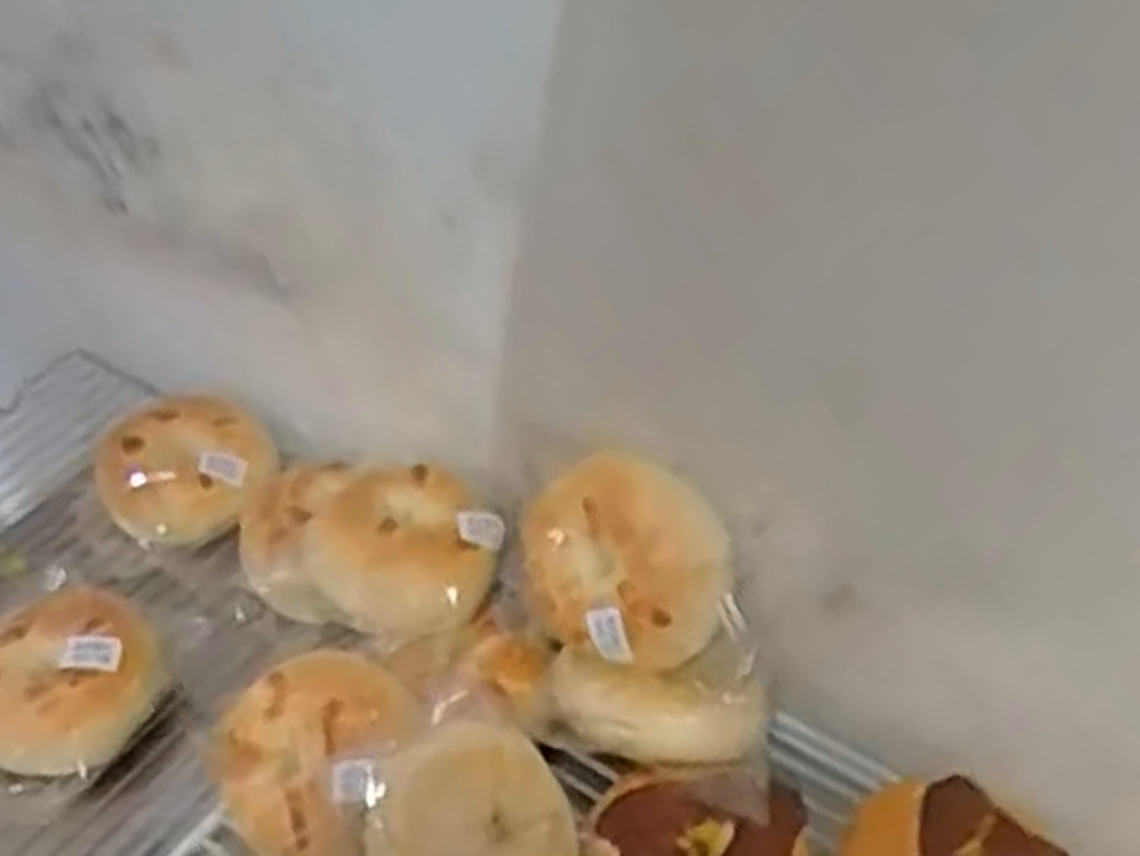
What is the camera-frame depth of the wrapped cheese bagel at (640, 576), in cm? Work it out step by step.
Edges: (623, 452), (624, 668)
Physical size across the line of sight: about 11.2 cm
Size in the image = sqrt((624 - 623)^2 + (668 - 452)^2) = 216 px
Focal length: about 1450 px
Distance from the camera = focal length * physical size / size in the image = 1450 * 11.2 / 216 = 75.2 cm
